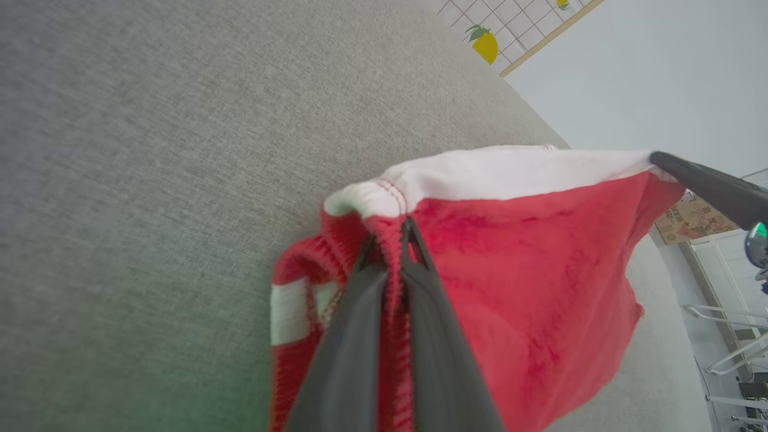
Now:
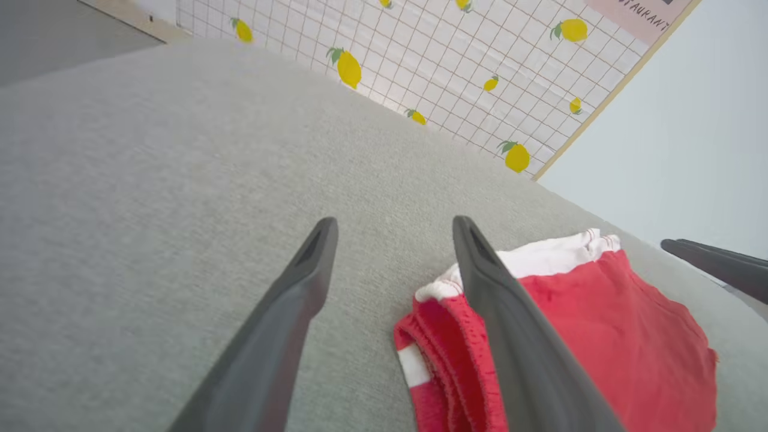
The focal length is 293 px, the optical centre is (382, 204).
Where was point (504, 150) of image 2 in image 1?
[472, 37]
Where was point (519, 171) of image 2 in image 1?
[482, 68]
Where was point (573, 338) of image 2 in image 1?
[505, 274]
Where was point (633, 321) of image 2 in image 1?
[572, 255]
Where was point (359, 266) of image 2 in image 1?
[194, 143]
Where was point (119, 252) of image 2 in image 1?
out of view
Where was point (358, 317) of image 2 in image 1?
[172, 232]
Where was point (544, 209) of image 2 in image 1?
[505, 108]
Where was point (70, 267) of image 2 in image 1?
out of view
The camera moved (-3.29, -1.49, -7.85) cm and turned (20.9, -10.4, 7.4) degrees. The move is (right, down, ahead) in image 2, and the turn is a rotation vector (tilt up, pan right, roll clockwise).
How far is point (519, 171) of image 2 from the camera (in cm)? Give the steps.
Match in image 1: (482, 68)
Lens distortion: small
Corrected for the turn = (482, 68) rotated by (-20.9, 10.4, -7.4) degrees = (520, 164)
Disparity in y = 164 - 171 = -7 px, too small to triangulate
Estimated depth ~ 92.8 cm
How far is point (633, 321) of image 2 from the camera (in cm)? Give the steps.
Match in image 1: (572, 255)
Lens distortion: too large to triangulate
Estimated depth ~ 22.5 cm
